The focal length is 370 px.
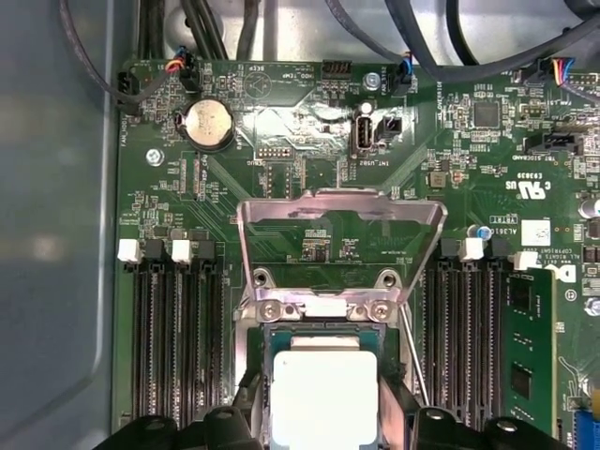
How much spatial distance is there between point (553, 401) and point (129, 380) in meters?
0.164

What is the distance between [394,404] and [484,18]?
182 mm

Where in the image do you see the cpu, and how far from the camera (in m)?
(323, 394), 0.145 m

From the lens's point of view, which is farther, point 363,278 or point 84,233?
point 363,278

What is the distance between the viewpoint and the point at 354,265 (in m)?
0.162

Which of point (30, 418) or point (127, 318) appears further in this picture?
point (127, 318)

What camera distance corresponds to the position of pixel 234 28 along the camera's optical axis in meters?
0.181

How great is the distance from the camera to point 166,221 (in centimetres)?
16.1

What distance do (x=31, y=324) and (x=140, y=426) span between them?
4.8 centimetres

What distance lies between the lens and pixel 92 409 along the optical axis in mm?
146

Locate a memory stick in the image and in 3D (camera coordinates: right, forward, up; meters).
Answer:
(526, 329), at (0.088, 0.143, -0.039)

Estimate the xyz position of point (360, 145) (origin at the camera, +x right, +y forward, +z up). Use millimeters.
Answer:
(25, 154, 35)

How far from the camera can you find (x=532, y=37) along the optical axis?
18.1 centimetres

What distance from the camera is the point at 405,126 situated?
16.5cm

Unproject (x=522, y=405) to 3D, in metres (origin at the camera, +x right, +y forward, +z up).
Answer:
(0.088, 0.144, -0.069)

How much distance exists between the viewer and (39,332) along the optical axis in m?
0.116

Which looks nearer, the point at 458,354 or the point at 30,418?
the point at 30,418

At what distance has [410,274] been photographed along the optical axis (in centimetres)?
16.2

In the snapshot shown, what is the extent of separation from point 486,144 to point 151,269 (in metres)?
0.154
